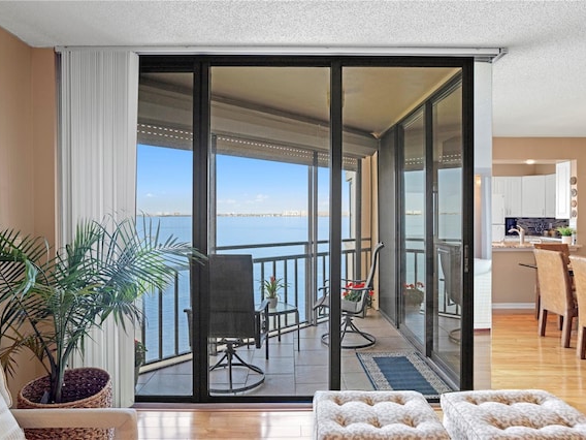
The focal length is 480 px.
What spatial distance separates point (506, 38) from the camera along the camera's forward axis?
3052 millimetres

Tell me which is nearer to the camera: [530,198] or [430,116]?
[430,116]

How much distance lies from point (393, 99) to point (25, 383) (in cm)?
316

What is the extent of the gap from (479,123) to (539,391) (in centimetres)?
182

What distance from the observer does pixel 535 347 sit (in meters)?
4.86

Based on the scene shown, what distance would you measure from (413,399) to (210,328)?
1570mm

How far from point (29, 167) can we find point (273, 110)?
1.71m

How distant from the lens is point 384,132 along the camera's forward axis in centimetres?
339

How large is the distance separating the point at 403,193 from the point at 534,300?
4256mm

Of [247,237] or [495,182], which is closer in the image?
[247,237]

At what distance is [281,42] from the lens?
314 centimetres

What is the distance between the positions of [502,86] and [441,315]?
2.11 m

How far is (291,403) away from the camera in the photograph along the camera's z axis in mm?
3399

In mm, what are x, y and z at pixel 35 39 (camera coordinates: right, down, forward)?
(-1677, -1173, 3124)

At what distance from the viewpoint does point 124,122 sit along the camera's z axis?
10.6ft

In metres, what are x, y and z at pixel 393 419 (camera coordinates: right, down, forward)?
(0.46, 0.91, 2.16)

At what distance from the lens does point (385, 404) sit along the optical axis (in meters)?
2.32

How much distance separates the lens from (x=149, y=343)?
3414 mm

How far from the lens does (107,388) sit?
2.69m

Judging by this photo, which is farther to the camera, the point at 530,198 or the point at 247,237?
the point at 530,198

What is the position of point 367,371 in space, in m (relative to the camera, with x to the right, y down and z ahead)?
(0.54, 1.09, 3.42)
